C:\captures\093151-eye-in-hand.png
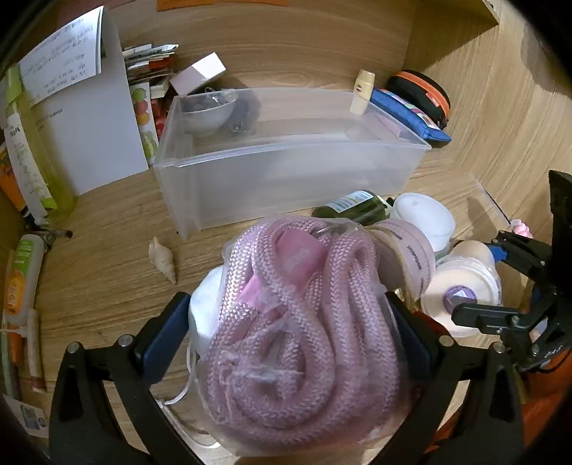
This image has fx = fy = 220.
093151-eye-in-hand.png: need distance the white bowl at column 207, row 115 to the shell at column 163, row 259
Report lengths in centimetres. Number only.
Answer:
19.3
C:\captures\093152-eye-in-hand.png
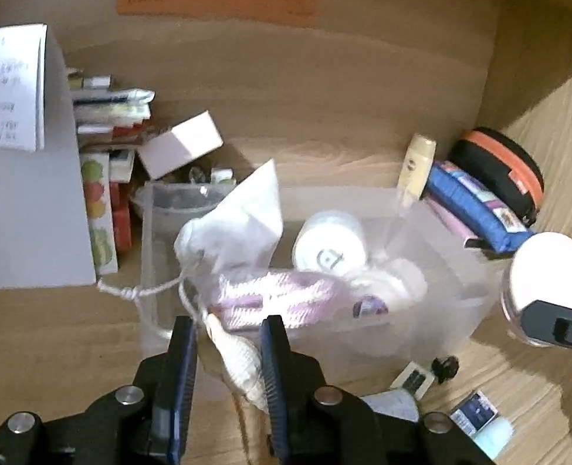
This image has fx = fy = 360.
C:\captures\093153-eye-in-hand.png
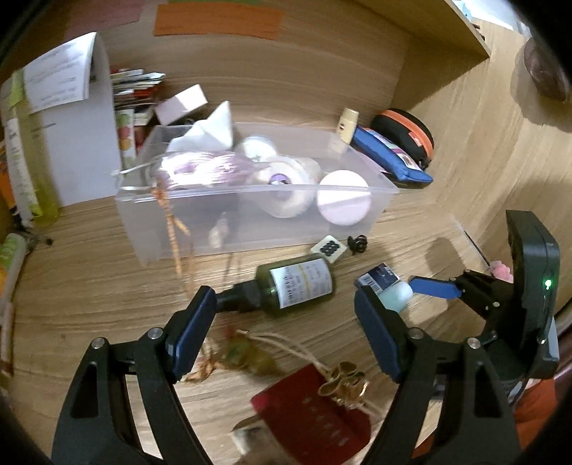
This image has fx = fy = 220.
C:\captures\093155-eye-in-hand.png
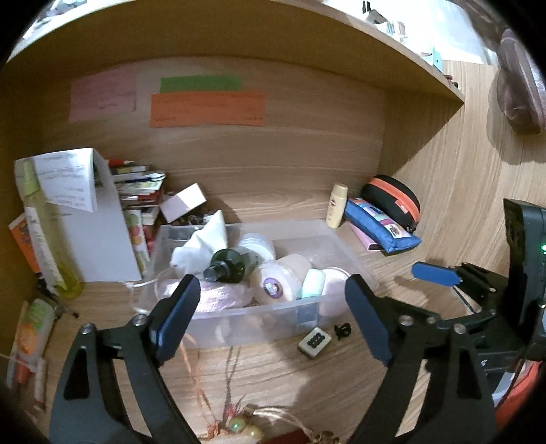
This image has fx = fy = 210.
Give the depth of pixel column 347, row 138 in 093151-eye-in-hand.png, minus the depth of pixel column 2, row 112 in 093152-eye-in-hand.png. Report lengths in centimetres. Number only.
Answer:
17.8
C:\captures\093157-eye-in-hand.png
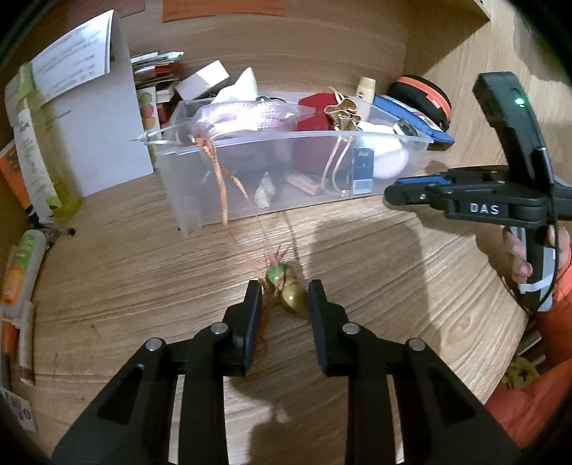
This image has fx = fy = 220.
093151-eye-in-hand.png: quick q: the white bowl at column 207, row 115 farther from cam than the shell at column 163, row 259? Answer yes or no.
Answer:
Yes
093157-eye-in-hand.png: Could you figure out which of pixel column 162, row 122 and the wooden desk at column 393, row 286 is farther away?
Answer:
pixel column 162, row 122
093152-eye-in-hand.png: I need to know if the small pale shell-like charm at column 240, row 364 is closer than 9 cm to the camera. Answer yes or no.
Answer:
No
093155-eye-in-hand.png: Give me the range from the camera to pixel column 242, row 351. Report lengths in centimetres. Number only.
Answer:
20.4
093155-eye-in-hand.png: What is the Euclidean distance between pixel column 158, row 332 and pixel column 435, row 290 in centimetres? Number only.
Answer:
43.1
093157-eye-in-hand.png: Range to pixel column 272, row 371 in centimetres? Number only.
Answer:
10.6
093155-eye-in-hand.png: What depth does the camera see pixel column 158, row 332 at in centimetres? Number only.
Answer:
6.2
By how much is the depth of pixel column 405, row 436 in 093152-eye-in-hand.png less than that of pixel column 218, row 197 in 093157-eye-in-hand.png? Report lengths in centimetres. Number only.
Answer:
8.9
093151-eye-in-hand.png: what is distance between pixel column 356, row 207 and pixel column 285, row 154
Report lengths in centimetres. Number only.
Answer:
6.7
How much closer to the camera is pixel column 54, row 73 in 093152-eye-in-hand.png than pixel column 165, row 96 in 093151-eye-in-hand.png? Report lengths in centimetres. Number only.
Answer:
4.3
